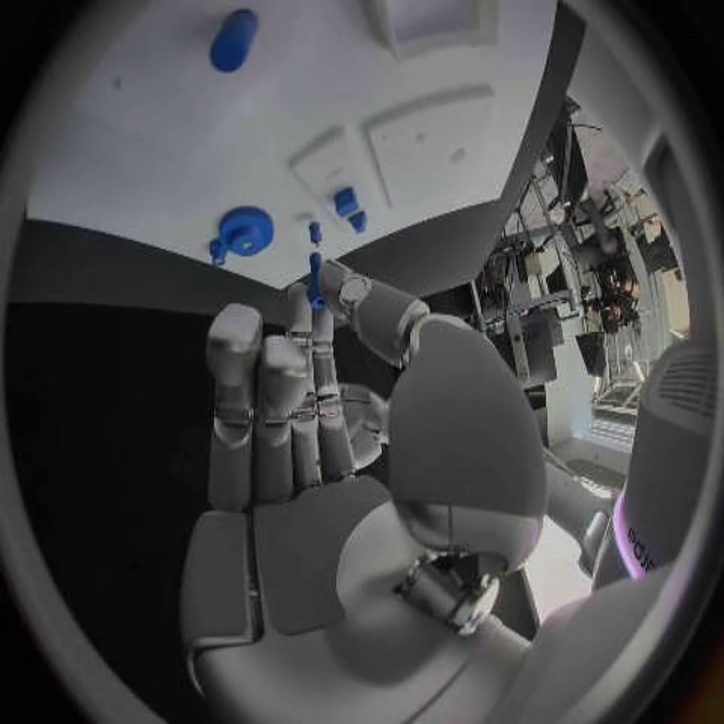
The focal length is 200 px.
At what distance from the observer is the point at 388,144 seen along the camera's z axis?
0.137 m

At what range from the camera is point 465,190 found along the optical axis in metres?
0.206

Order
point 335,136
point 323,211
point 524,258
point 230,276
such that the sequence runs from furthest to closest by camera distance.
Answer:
point 524,258, point 230,276, point 323,211, point 335,136

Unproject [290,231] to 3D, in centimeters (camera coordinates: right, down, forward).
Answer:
(-8.3, -13.2, 22.9)

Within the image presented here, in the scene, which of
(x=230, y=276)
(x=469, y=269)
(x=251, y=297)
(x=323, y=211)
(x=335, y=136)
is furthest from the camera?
(x=469, y=269)

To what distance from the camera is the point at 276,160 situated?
5.23 inches

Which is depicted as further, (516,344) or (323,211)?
(516,344)

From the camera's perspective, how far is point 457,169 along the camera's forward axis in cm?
17.0

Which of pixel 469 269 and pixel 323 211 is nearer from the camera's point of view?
pixel 323 211

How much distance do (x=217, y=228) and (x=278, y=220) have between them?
0.230ft

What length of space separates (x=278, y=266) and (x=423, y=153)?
9.50 inches

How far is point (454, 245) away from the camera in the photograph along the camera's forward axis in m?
0.355

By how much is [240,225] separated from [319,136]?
0.356 feet

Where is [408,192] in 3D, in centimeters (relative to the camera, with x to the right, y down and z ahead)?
(6.1, -16.0, 20.3)

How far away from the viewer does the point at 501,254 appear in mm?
988

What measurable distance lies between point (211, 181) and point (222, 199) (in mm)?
23

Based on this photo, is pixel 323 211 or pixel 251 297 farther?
pixel 251 297

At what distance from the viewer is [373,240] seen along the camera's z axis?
0.297 metres

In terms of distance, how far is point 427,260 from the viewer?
0.405 m

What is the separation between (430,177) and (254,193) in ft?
0.613

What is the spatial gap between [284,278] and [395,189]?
22.8cm

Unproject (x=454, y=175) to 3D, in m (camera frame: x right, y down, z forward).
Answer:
(0.113, -0.171, 0.180)

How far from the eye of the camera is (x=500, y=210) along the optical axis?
24.6 centimetres
